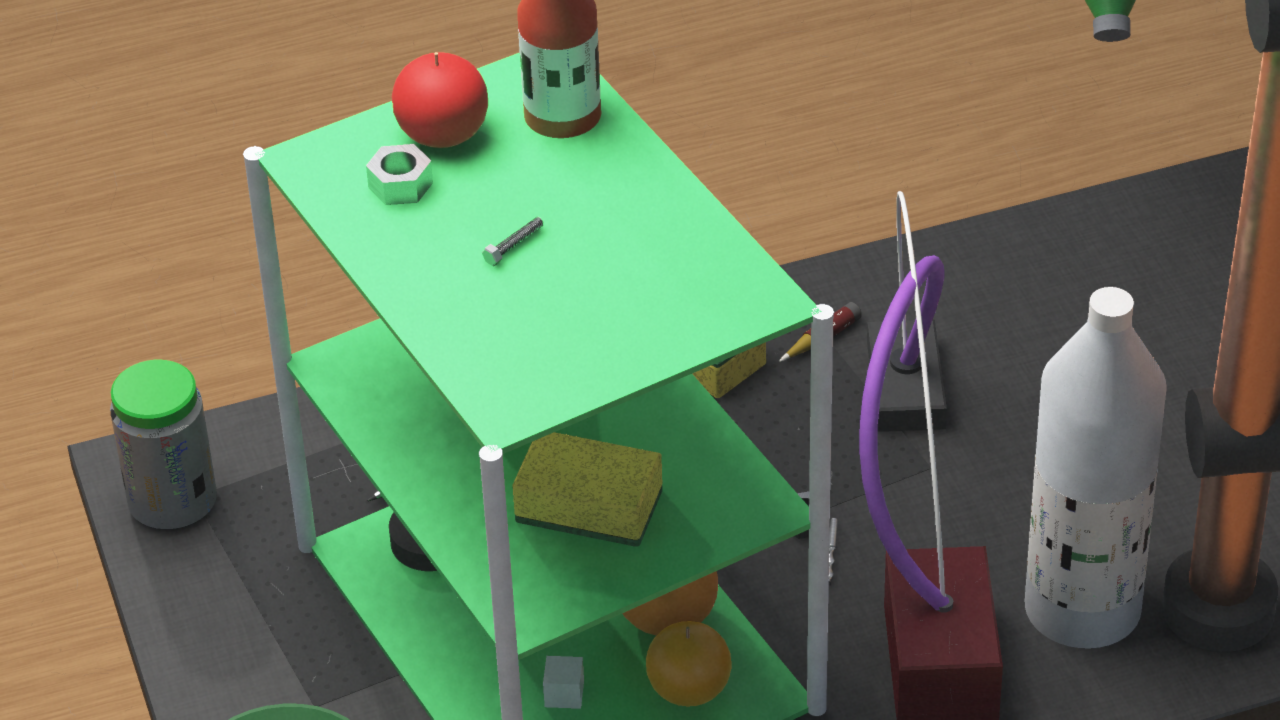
farther from camera: the marker at (x=840, y=324) or the sponge at (x=588, y=488)? Answer: The marker.
Given point (x=1126, y=693) and point (x=181, y=186), return the one closer to the camera. Answer: Point (x=1126, y=693).
Which is nearer in depth, the cube at (x=563, y=682) or point (x=89, y=7)? Answer: The cube at (x=563, y=682).
What is the true 3D distance from the marker at (x=840, y=324) to the nut at (x=395, y=165) in meters? Answer: 0.57 m.
Camera distance of the nut at (x=395, y=165) in meters? Answer: 2.31 m.
What's the range from the camera to point (x=432, y=525) in meters? Answer: 2.35 m.
